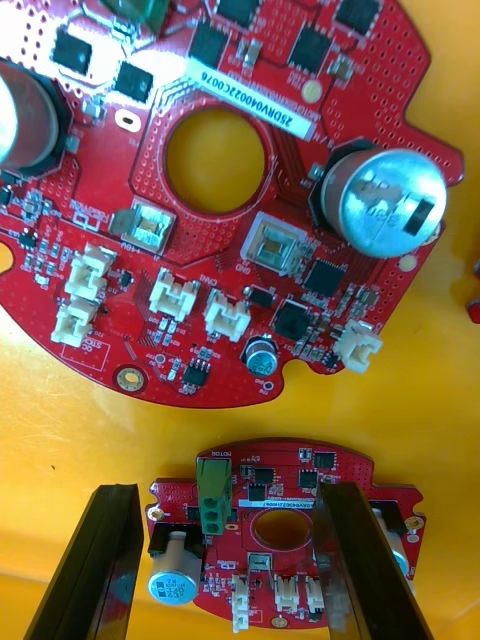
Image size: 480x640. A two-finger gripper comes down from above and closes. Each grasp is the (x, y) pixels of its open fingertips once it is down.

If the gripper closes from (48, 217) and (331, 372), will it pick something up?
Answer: No

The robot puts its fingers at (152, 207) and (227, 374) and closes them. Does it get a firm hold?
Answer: No

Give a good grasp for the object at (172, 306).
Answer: [[177, 359], [230, 235]]

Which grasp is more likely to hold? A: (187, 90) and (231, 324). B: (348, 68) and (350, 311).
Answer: B

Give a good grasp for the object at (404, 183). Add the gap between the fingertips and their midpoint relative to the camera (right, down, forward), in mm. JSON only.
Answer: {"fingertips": [[320, 295], [415, 85]], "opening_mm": 38, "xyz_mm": [24, -20, 69]}

